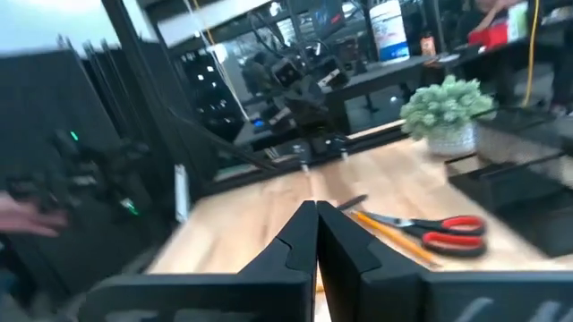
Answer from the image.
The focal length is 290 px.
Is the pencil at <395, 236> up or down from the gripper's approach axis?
down
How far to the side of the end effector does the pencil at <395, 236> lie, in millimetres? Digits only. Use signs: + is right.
125
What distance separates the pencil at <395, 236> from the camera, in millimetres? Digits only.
381
